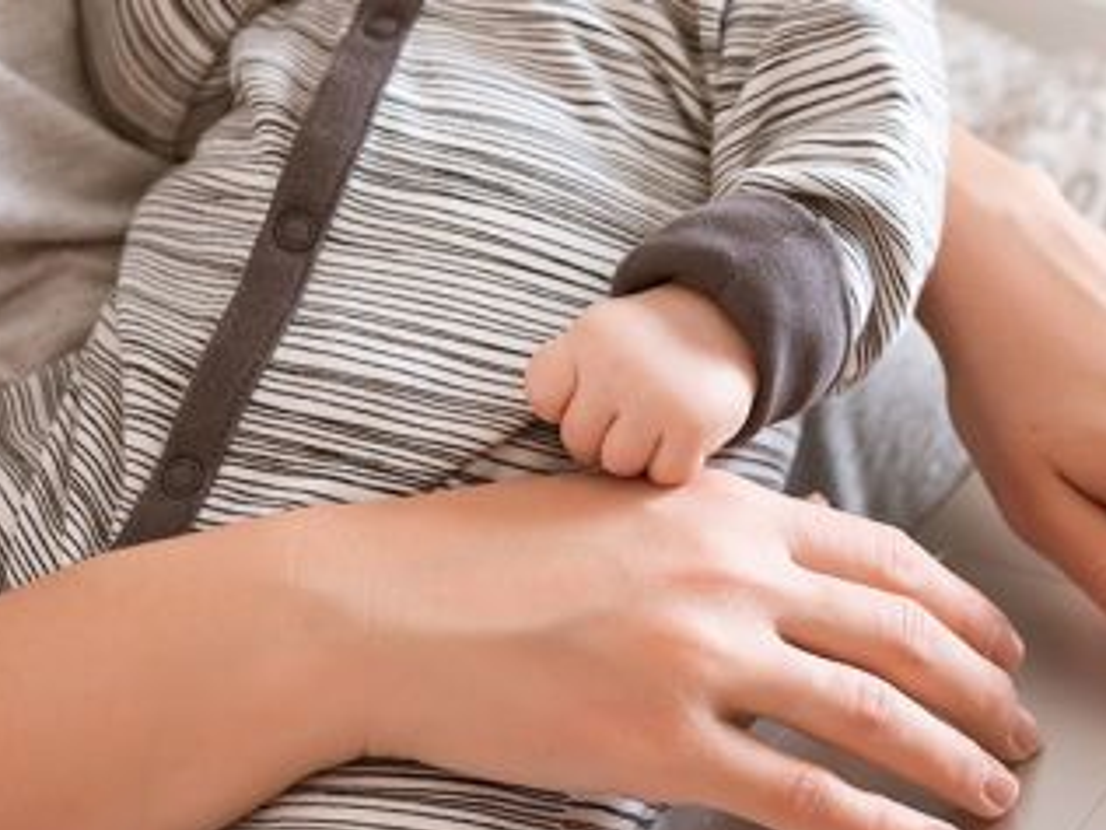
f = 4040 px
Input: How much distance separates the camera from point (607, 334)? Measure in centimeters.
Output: Approx. 94.1 centimeters
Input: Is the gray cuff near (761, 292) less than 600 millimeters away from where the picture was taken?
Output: No
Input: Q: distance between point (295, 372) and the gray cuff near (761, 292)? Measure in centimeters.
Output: Approx. 12.2 centimeters
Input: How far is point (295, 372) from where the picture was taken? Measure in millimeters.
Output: Approx. 989 millimeters
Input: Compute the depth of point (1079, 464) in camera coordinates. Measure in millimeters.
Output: Approx. 1052 millimeters
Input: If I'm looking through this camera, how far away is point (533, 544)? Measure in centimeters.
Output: Approx. 96.3 centimeters
